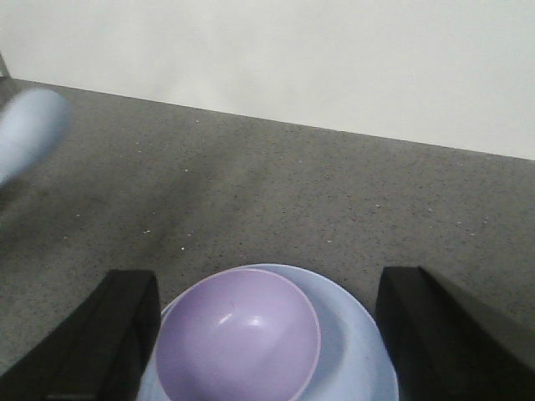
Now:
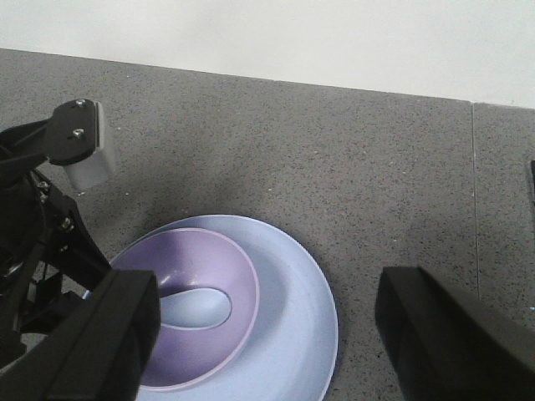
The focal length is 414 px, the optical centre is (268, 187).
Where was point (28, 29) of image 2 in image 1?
[112, 74]
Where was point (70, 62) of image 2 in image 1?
[146, 105]
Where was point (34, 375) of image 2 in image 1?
on the gripper
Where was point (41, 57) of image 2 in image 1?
[121, 99]
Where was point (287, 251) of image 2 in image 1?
[346, 308]
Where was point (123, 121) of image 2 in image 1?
[190, 163]
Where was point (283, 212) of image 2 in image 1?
[342, 266]
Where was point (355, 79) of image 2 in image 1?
[421, 134]
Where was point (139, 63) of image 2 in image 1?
[208, 108]
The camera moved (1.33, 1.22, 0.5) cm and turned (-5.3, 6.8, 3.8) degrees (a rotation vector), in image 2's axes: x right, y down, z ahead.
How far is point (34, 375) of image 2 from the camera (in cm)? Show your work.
Same point in image 1: it moves with the camera, so can't triangulate
Depth ≈ 7.1 cm
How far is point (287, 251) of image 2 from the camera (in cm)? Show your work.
Same point in image 1: (346, 308)
Lens distortion: small
Corrected for the turn = (346, 308) rotated by (5.3, -6.8, -3.8) degrees = (301, 262)
Disparity in x = 301 - 287 = 14 px
Pixels from centre = 301 - 268 = 33 px
Depth = (focal length · move right - pixels from centre · move ahead) / disparity = (414 · 1.33 - 33 · 0.5) / 14 = (550.62 - 16.5) / 14 = 534.12 / 14 = 38.2 cm
